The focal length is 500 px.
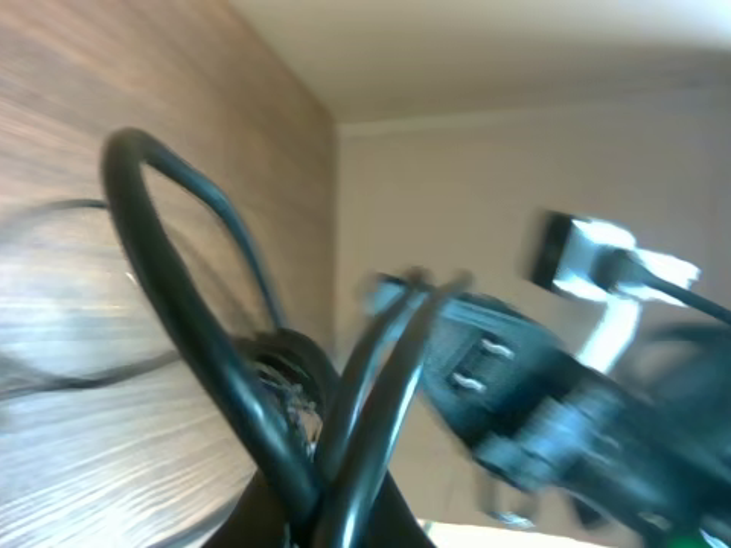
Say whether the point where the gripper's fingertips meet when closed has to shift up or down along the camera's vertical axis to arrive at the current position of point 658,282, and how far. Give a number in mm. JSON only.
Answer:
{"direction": "up", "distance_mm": 30}

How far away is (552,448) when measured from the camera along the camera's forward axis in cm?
23.3

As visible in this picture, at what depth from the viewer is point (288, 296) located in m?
0.781

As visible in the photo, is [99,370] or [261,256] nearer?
[99,370]

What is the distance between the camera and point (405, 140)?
3.267 ft

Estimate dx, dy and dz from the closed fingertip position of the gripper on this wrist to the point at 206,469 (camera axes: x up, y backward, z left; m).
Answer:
(-0.191, -0.459, 0.175)

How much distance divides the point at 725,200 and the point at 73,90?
0.945m

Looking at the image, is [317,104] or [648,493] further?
[317,104]

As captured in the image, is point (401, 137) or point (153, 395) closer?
point (153, 395)

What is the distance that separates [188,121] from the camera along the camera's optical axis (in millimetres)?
525

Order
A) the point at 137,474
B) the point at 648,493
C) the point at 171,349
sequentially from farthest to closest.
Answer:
the point at 171,349 > the point at 137,474 > the point at 648,493

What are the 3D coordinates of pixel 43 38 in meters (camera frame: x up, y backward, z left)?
(0.178, -0.351, 0.243)

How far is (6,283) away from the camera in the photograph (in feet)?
1.053

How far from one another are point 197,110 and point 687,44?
720mm

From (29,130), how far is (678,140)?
3.093 ft

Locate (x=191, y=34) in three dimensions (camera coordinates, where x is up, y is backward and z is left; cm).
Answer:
(26.7, -53.3, 19.4)

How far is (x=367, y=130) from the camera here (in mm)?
1017

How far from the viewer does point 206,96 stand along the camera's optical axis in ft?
1.843

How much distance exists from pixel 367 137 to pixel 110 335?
2.379 feet

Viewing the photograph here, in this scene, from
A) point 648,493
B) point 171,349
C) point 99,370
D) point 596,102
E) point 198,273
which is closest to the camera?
point 648,493

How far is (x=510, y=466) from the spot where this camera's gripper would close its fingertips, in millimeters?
161

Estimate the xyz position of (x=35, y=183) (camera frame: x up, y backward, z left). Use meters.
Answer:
(0.067, -0.344, 0.243)

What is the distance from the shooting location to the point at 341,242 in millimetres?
1027

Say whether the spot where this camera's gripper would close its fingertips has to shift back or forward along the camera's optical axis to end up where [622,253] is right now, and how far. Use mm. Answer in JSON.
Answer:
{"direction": "forward", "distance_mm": 152}

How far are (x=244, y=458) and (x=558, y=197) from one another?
27.22 inches

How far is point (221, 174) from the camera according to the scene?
59.3cm

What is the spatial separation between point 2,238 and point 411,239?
0.749 m
